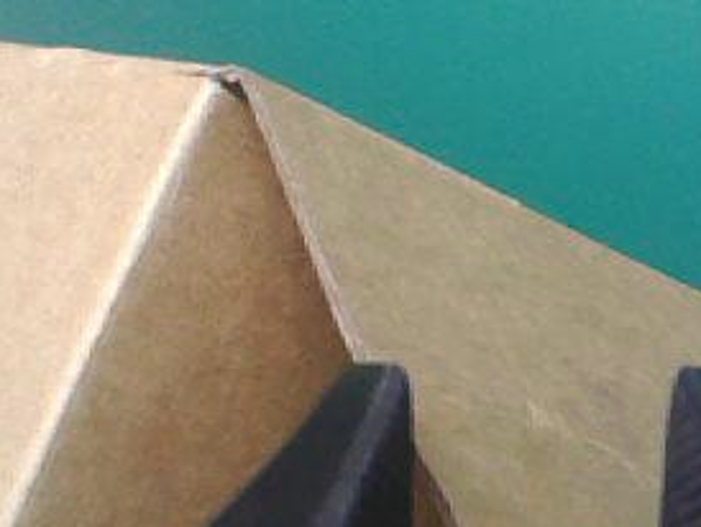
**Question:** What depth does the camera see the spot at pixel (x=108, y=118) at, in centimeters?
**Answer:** approx. 16.2 centimeters

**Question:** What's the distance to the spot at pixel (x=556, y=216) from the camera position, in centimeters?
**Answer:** approx. 33.5 centimeters

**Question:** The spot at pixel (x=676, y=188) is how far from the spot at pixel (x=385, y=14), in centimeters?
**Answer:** approx. 12.1 centimeters

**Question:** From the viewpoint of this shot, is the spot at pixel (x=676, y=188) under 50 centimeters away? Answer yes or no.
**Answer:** yes

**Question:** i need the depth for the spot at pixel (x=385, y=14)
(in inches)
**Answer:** approx. 15.3 inches

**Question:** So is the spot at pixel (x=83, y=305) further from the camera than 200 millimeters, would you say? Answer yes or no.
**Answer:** no

